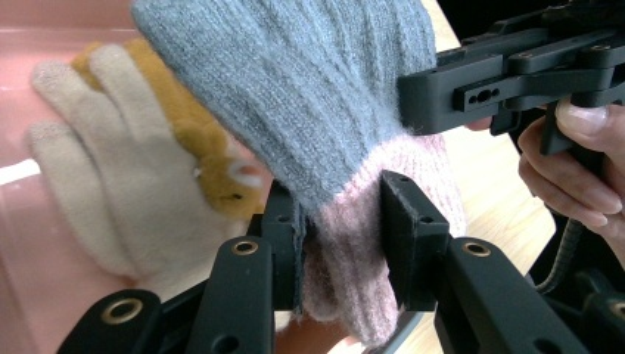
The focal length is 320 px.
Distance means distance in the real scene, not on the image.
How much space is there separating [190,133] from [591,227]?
0.25 meters

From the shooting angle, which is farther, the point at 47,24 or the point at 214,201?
the point at 47,24

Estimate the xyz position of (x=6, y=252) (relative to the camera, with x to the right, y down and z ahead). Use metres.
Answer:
(-0.151, 0.037, 0.157)

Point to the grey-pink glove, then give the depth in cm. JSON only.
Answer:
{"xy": [347, 148], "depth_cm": 9.1}

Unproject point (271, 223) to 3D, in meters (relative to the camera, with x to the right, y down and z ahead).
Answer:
(-0.010, 0.011, 0.075)

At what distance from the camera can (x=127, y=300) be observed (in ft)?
0.18

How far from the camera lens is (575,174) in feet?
0.57

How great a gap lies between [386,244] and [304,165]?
0.03 m

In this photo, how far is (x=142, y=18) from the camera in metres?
0.08

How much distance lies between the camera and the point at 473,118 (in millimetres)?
128

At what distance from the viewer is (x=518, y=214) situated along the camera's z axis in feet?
1.68

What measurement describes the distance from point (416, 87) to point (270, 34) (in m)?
0.06

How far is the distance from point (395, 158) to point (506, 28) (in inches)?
4.75

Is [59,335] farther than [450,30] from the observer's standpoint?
No

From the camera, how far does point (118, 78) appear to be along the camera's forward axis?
19.0 cm

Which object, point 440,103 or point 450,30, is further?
point 450,30

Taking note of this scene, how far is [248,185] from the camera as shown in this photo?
186 millimetres

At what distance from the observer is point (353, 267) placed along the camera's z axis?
0.09 metres
